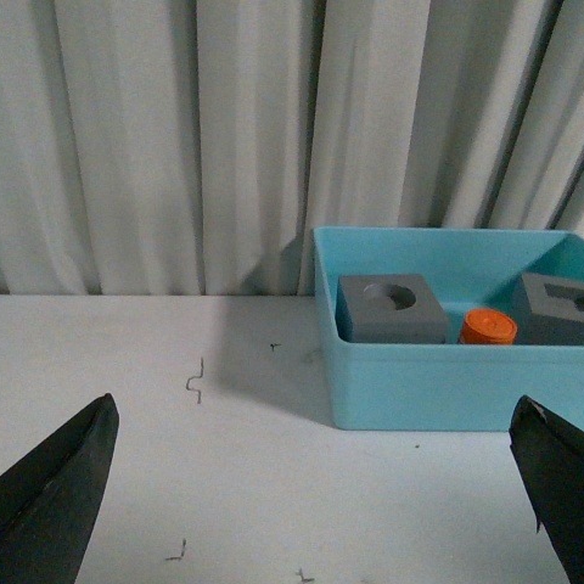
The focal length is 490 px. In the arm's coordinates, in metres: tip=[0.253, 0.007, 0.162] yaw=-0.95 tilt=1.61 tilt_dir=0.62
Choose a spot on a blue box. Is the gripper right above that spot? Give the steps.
Blue box: pixel (461, 388)
Where the gripper would land: below the picture
Error right in the picture ≈ 0.167 m
Error up in the picture ≈ 0.246 m
Picture right, in the arm's axes = (cos(yaw), sin(yaw)) = (cos(-0.95), sin(-0.95)) = (0.582, -0.813)
Picture up, in the arm's axes = (-sin(yaw), cos(yaw)) = (0.813, 0.582)
Move = error right · picture right + error up · picture up = 0.167 · (0.582, -0.813) + 0.246 · (0.813, 0.582) = (0.297, 0.007) m
Target = tip + move = (0.253, 0.007) + (0.297, 0.007) = (0.550, 0.014) m
Length of the move = √(0.297² + 0.007²) = 0.297 m
Lined up (within 0.02 m)? 0.297 ≥ 0.02, so no
